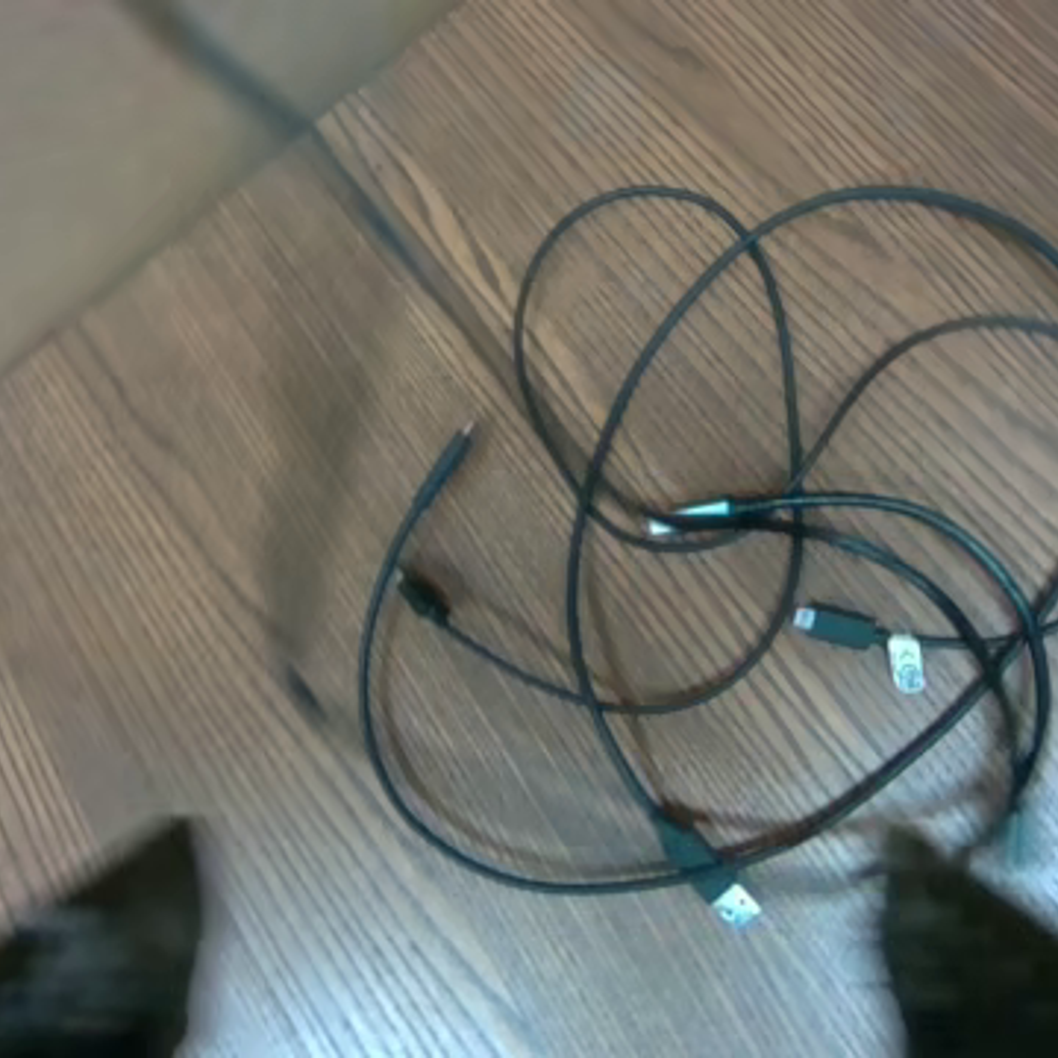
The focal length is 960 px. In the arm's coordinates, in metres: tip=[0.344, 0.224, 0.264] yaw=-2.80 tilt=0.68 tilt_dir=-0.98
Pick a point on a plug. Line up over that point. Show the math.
Plug: pixel (686, 850)
Going straight down, the gripper lands at: (684, 766)
Error right in the image ≈ 0.000 m
Error up in the image ≈ -0.029 m
Image right, in the arm's axes = (cos(yaw), sin(yaw)) = (cos(-2.80), sin(-2.80)) = (-0.942, -0.335)
Image up, in the arm's axes = (-sin(yaw), cos(yaw)) = (0.335, -0.942)
Move = error right × image right + error up × image up = 0.000 × (-0.942, -0.335) + (-0.029) × (0.335, -0.942) = (-0.010, 0.027) m
New position = tip + move = (0.344, 0.224) + (-0.010, 0.027) = (0.334, 0.251) m
Distance to move = √((-0.010)² + 0.027²) = 0.029 m
Already lined up (within 0.02 m)? 0.029 ≥ 0.02, so no
